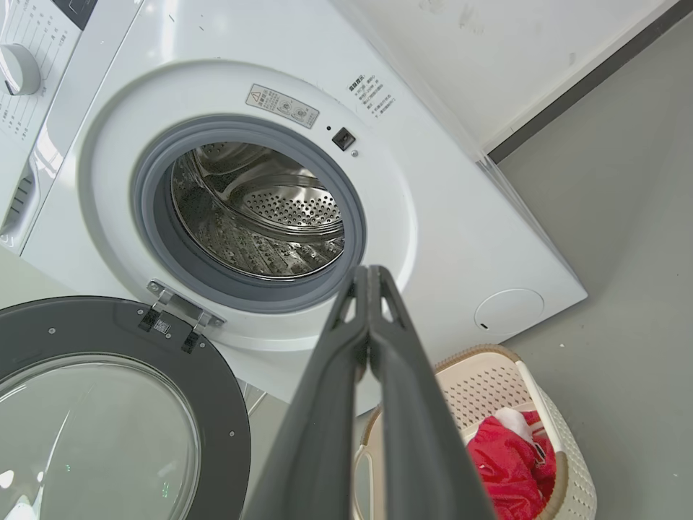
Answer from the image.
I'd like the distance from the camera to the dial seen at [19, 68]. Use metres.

0.400 metres

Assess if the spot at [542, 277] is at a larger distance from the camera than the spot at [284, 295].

no

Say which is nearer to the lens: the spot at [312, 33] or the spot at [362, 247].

the spot at [312, 33]

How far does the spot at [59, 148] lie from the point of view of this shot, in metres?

0.467 metres

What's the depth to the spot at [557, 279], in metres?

0.540 metres

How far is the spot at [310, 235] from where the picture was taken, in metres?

0.911 metres

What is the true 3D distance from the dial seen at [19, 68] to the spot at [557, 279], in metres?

0.752 metres

